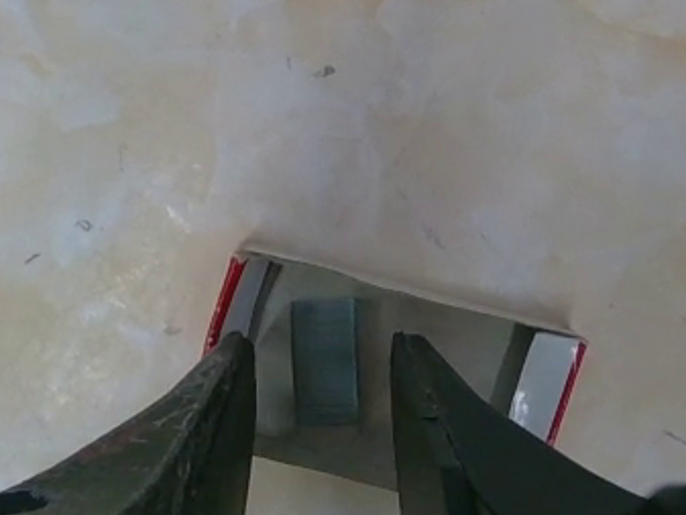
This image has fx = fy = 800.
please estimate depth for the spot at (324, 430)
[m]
0.159 m or so.

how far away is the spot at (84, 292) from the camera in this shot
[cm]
Roughly 15.5 cm from the viewpoint.

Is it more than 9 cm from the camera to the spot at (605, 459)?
yes

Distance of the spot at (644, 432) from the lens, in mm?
162 mm, roughly.

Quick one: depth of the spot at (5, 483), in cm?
Estimated at 16.0 cm.

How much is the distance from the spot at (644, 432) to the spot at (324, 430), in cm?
Somewhere around 6.5 cm.

